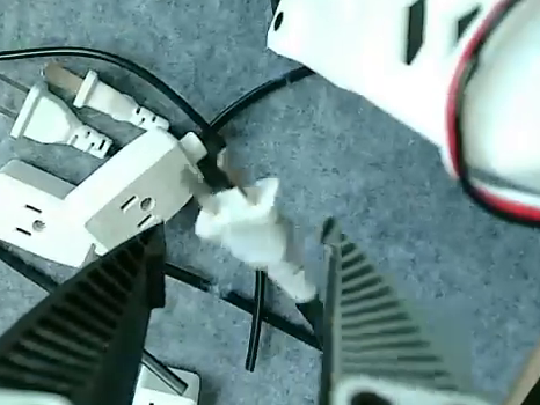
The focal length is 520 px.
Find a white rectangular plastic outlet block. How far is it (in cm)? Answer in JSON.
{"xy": [20, 212], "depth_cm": 22.0}
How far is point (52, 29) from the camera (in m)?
0.22
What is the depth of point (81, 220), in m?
0.20
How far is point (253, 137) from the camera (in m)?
0.22
